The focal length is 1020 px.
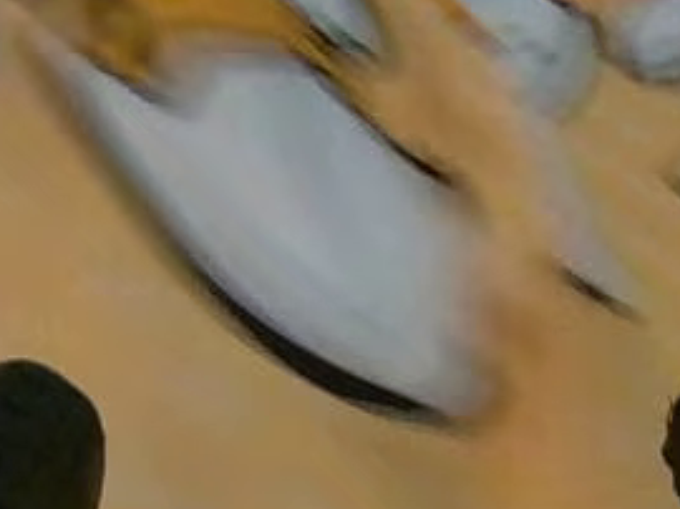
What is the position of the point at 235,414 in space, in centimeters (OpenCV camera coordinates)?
(-2.1, 3.3, 20.7)

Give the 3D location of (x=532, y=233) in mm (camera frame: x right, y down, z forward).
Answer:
(55, -6, 296)

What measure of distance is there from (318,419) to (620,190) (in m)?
0.190

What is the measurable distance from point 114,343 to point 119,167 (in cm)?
5.7

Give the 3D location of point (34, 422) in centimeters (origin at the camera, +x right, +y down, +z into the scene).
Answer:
(-2.7, 1.5, 8.9)

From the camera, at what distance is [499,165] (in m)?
0.322

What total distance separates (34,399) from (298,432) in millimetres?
118

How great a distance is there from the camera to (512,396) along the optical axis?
0.779ft

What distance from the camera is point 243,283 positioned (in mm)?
230

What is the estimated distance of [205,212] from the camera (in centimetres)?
24.3

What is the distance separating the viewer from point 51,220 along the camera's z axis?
256 mm

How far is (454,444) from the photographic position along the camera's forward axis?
22.1 cm

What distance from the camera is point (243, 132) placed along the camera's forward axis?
267 millimetres

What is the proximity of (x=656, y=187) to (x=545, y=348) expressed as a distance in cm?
13.5

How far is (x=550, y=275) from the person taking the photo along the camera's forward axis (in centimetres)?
28.0

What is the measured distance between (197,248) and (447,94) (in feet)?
0.441

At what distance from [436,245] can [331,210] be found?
0.031 meters

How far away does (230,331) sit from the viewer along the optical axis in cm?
22.5
